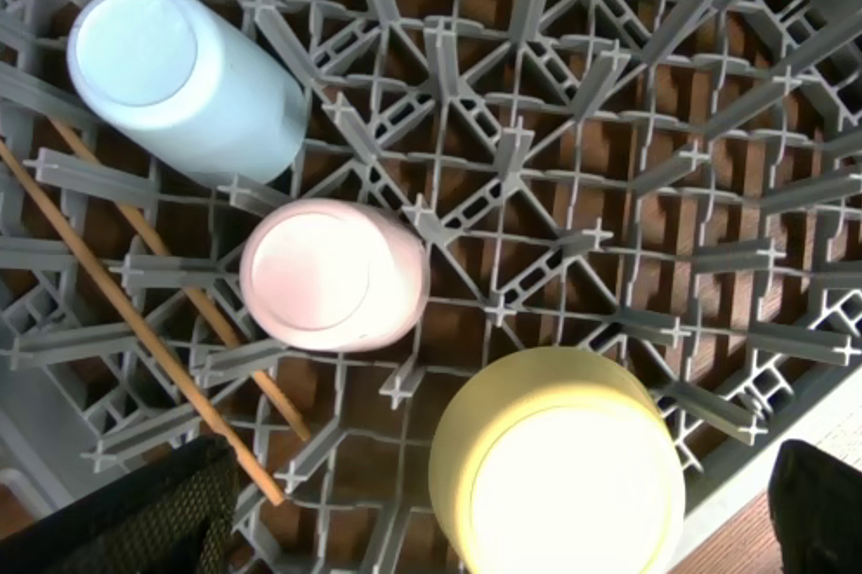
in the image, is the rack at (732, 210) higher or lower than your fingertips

Higher.

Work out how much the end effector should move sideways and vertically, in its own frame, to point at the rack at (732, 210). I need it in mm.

137 millimetres to the right / 41 millimetres down.

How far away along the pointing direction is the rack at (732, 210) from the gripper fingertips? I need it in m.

0.245 metres.

